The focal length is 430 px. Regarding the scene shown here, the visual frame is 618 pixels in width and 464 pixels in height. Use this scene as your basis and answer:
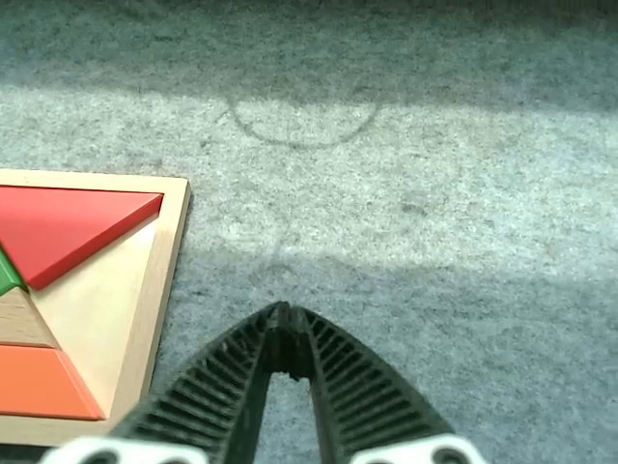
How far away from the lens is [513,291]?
0.202 m

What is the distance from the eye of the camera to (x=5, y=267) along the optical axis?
190 mm

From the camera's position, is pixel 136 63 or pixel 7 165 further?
pixel 136 63

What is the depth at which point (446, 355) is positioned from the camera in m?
0.187

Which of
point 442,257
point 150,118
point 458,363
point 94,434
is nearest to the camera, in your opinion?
point 94,434

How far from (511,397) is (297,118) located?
17.6 centimetres

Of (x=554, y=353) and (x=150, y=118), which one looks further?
(x=150, y=118)

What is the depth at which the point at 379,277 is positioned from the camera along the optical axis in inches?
8.00

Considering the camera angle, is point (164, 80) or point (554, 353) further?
point (164, 80)

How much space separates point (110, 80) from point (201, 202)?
106 millimetres

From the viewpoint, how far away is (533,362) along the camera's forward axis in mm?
187

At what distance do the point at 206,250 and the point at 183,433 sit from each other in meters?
0.135

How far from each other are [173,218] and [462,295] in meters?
0.139

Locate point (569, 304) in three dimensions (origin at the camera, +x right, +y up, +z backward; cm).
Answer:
(11.3, -3.3, -19.9)

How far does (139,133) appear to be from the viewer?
0.790 ft

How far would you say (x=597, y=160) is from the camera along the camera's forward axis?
239 millimetres

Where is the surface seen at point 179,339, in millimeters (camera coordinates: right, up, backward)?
(-61, -46, -188)

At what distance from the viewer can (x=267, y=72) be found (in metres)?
0.266

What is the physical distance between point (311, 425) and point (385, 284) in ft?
0.225

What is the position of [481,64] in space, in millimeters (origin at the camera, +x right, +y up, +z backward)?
(101, 105, -273)

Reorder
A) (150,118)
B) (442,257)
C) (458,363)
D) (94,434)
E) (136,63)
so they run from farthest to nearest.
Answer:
(136,63) > (150,118) > (442,257) > (458,363) > (94,434)

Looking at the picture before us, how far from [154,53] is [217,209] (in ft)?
0.406

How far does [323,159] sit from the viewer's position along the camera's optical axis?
0.771 feet
